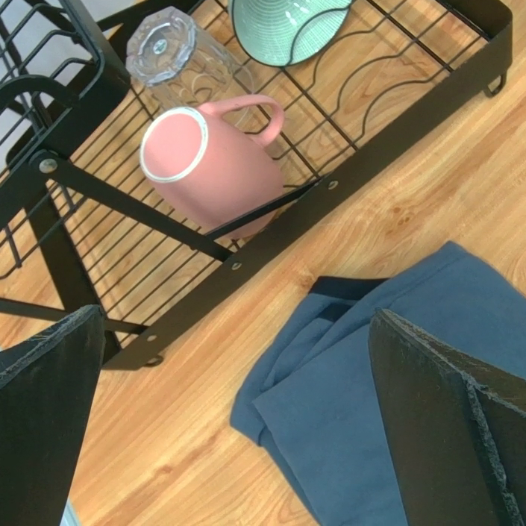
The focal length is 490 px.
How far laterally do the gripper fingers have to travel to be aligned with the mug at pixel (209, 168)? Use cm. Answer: 2.1 centimetres to the left
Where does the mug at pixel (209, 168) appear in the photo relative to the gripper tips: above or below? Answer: Above
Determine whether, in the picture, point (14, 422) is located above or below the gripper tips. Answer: Below
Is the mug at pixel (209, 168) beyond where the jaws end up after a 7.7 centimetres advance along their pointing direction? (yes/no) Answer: Yes
